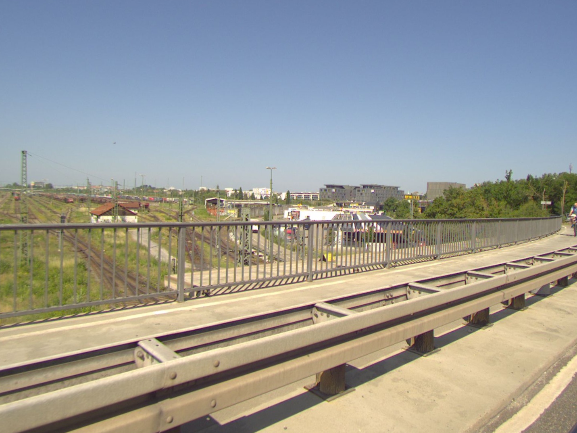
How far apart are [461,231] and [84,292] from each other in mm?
34734

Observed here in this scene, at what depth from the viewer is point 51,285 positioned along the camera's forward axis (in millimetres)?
38304

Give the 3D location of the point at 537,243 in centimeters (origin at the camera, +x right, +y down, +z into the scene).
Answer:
(939, 99, 1525)

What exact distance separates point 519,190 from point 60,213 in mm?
78931

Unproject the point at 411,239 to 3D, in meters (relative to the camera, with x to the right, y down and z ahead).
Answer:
(2.71, 0.49, 8.90)

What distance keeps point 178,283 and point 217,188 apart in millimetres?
24342

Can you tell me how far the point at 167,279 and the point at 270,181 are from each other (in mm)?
17015

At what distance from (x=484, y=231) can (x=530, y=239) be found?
23.9 ft

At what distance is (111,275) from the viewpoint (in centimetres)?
4848

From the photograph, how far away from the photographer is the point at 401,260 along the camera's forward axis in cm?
933

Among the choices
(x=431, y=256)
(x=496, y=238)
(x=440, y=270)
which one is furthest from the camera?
(x=496, y=238)

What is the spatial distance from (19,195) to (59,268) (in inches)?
427

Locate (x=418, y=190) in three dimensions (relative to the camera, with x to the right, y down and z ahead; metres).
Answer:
(10.91, -2.12, 33.66)

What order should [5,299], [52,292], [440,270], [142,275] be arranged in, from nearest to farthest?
[440,270] → [5,299] → [52,292] → [142,275]

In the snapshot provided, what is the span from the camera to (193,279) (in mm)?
47356

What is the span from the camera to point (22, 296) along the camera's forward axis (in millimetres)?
35527

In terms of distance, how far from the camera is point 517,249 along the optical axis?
42.4ft

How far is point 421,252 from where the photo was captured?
11173mm

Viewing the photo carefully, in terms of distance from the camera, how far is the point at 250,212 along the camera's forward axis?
23.0 m

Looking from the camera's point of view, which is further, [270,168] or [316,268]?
[270,168]

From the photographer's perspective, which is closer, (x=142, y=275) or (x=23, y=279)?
(x=23, y=279)

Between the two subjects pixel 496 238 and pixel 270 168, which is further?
pixel 270 168

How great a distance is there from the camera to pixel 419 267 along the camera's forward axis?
8472mm
